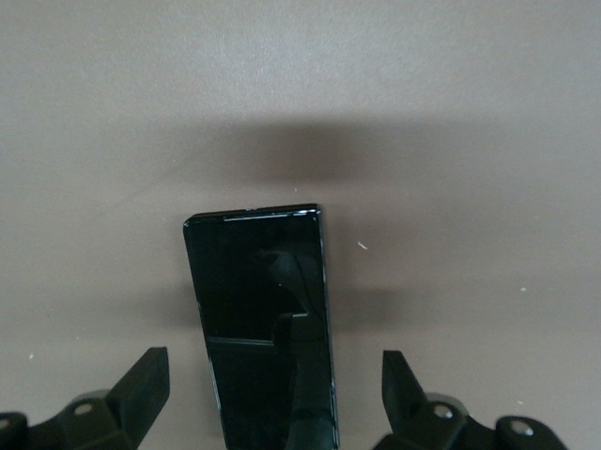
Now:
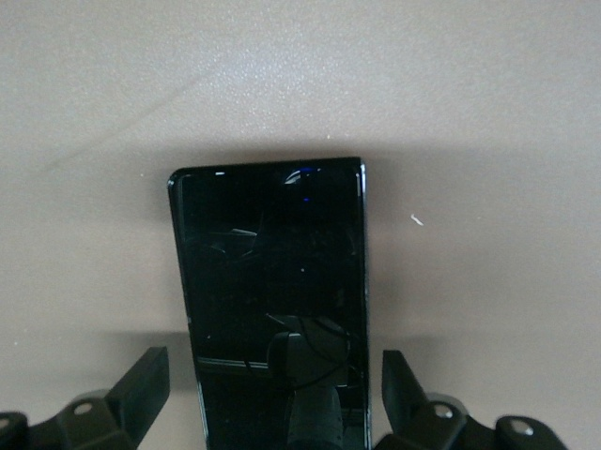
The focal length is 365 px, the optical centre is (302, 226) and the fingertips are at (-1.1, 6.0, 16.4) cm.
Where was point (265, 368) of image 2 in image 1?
[270, 346]
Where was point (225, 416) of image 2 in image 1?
[231, 386]
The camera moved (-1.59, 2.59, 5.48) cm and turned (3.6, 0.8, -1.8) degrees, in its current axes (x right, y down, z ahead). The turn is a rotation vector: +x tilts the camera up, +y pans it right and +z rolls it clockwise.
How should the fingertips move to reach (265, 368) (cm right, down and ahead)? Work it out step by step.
Match in image 1: (270, 346)
Lens distortion: small
With the camera's turn undone = (270, 346) rotated by (-3.6, -0.8, 1.8) degrees = (260, 371)
Shift in x = 260 - 265 = -5 px, too small to triangulate
Depth ≈ 14.4 cm
Right of the camera = (x - centre x) · depth / focal length = (265 - 302) · 14.4 / 365 = -1.5 cm
Down from the camera = (y - centre y) · depth / focal length = (368 - 226) · 14.4 / 365 = 5.6 cm
Offset = (right, down, depth) - fingertips = (-1.5, 5.6, 14.4) - (-1.1, 6.0, 16.4) = (-0.4, -0.4, -2.0) cm
Between the fingers? yes
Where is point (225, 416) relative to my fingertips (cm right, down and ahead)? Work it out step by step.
Match in image 1: (231, 386)
Lens distortion: small
With the camera's turn undone = (231, 386) rotated by (-3.6, -0.8, 1.8) degrees = (218, 412)
Shift in x = 218 - 225 = -7 px, too small to triangulate
Depth ≈ 15.1 cm
Right of the camera = (x - centre x) · depth / focal length = (225 - 302) · 15.1 / 365 = -3.2 cm
Down from the camera = (y - centre y) · depth / focal length = (416 - 226) · 15.1 / 365 = 7.9 cm
Offset = (right, down, depth) - fingertips = (-3.2, 7.9, 15.1) - (-1.1, 6.0, 16.4) = (-2.1, 1.9, -1.3) cm
Between the fingers? no
